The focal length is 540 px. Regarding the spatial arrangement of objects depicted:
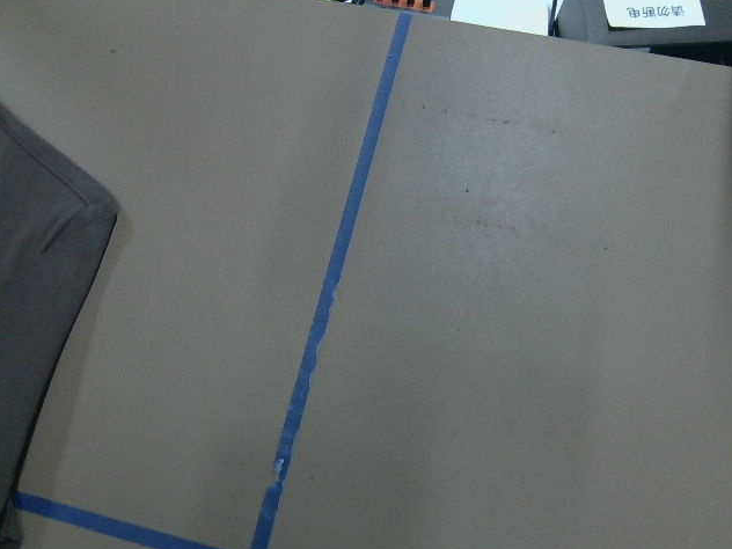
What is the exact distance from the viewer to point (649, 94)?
0.390 m

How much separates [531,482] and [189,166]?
31.5 cm

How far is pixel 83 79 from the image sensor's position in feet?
1.361

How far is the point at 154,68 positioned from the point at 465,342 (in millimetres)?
312

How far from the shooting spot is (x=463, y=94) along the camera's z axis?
396mm

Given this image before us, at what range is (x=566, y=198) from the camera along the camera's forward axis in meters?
0.372

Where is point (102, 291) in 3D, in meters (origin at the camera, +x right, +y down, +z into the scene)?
(-0.181, 0.012, 0.370)

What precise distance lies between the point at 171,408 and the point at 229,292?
3.27 inches

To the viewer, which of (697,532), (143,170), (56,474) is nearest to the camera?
(697,532)

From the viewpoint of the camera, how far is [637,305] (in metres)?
0.351

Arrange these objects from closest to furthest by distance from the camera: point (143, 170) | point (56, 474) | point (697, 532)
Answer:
point (697, 532) < point (56, 474) < point (143, 170)

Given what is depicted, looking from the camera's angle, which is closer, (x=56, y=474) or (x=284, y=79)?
(x=56, y=474)

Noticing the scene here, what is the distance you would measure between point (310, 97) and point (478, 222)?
157 millimetres

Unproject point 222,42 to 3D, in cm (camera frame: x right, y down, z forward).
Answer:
(-11.1, -18.1, 41.8)

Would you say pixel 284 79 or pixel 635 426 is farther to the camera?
pixel 284 79

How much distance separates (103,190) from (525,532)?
1.187 ft

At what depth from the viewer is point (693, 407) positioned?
1.093ft

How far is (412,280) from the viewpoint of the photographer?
362mm

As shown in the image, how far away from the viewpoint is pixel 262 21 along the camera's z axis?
42.1 centimetres

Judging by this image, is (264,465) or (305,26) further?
(305,26)

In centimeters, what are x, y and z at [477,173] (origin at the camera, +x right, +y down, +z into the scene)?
(7.9, -7.2, 38.0)

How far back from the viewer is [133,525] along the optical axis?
32.9cm

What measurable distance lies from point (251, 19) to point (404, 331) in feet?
0.899
